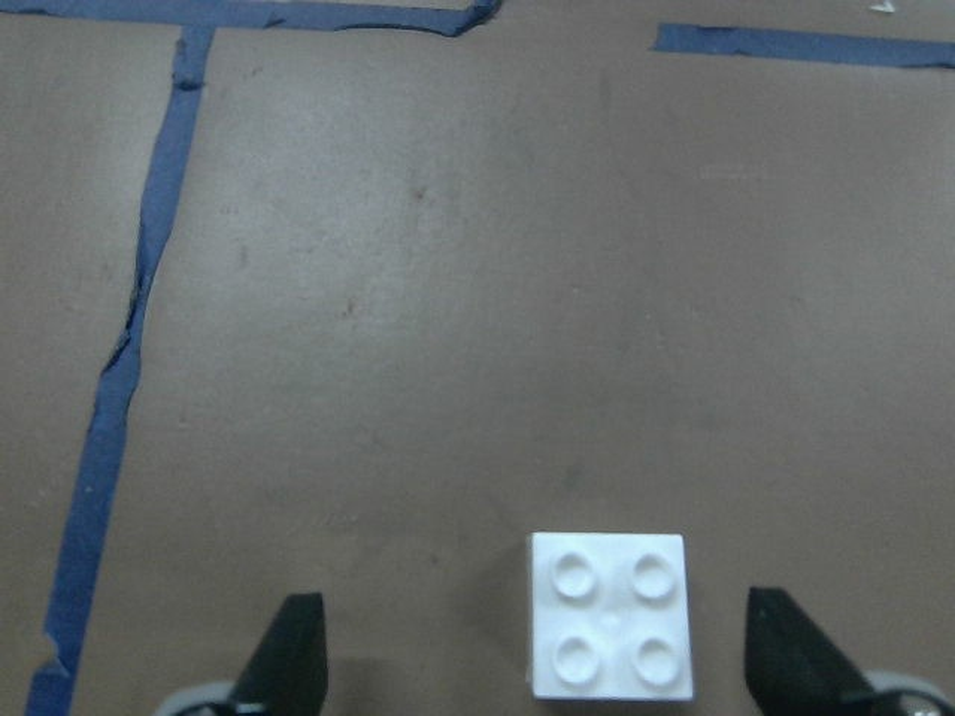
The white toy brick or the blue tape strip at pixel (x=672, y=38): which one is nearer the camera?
The white toy brick.
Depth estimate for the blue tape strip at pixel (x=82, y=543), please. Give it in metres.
0.163 m.
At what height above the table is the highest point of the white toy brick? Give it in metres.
0.023 m.
